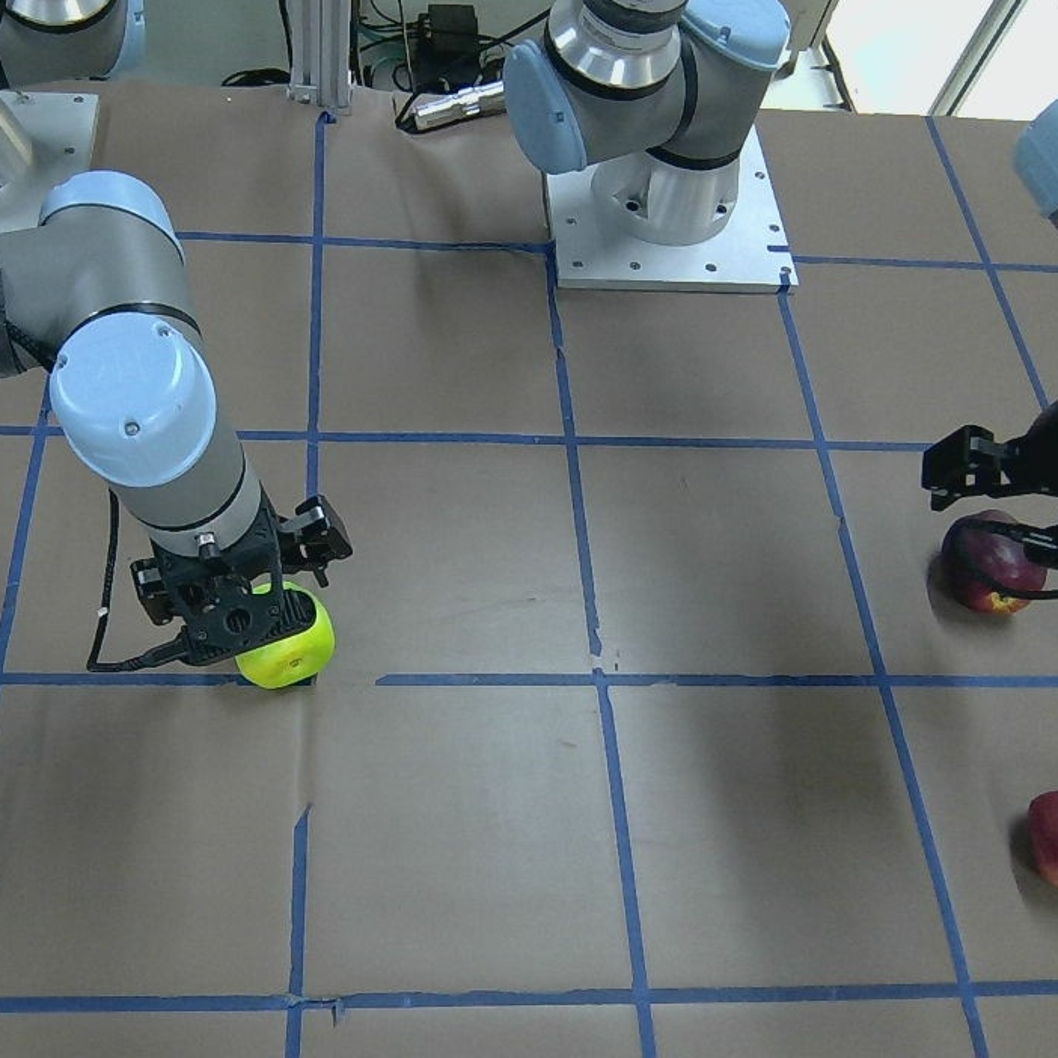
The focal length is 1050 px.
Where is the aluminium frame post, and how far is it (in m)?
(321, 2), 1.088 m
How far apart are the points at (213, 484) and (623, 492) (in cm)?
49.1
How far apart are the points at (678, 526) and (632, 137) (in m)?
0.35
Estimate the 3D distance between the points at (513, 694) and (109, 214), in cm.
48.9
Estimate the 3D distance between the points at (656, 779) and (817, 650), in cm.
19.0
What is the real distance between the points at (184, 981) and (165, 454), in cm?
41.8
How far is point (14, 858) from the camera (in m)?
0.77
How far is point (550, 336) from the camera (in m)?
1.04
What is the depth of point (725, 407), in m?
1.01
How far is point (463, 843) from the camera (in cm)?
79.7
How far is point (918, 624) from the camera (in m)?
0.90
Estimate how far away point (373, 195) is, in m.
1.14
